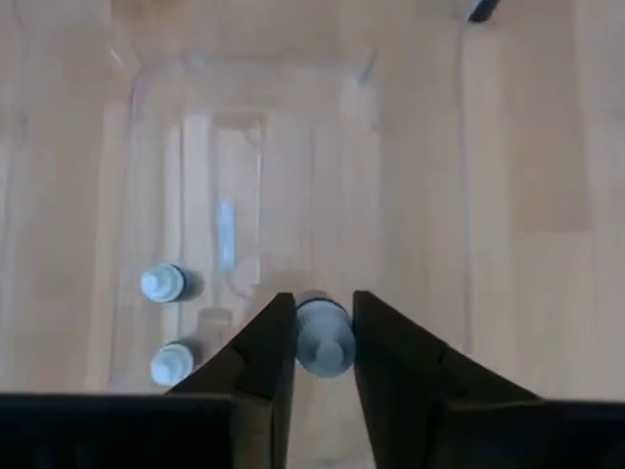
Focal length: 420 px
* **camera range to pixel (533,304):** 24.4 centimeters.
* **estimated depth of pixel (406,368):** 6.9 centimeters.
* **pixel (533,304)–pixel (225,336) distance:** 17.1 centimeters.
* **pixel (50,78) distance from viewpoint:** 23.3 centimeters.
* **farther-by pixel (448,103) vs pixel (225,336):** 3.4 centimeters.
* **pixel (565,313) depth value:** 24.6 centimeters.
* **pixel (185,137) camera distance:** 23.7 centimeters.
